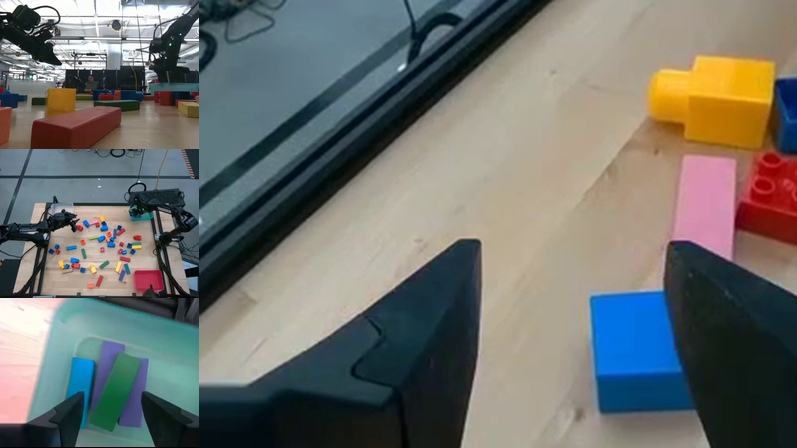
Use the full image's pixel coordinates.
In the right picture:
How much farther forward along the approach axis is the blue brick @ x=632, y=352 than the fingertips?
0.069 meters
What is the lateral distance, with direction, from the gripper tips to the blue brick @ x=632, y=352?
right: 0.028 meters
